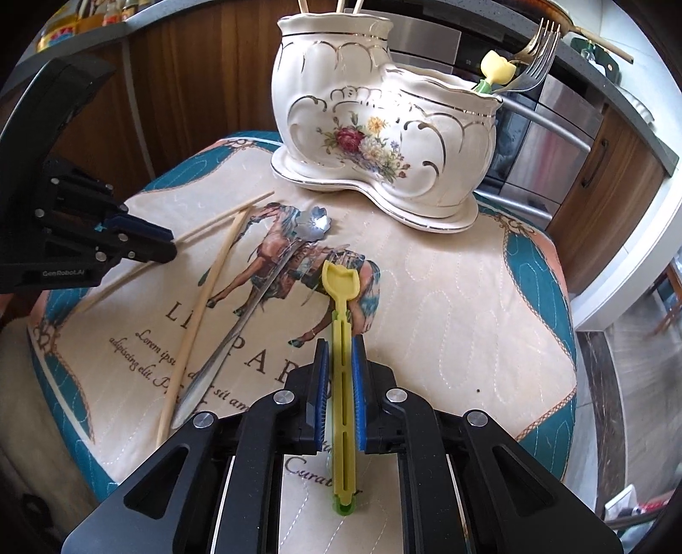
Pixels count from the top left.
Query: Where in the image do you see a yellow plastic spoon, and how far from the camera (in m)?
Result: (x=342, y=308), 0.143 m
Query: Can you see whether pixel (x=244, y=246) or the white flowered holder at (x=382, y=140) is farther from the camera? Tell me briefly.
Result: Looks like pixel (x=244, y=246).
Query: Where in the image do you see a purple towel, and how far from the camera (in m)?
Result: I can't tell, because I don't see any purple towel.
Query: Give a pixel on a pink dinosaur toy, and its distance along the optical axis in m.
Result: I don't see the pink dinosaur toy anywhere in the frame.
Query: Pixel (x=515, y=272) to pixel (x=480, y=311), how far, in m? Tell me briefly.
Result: About 0.061 m, straight-line.
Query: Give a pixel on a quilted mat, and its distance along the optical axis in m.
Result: (x=447, y=298), 0.159 m
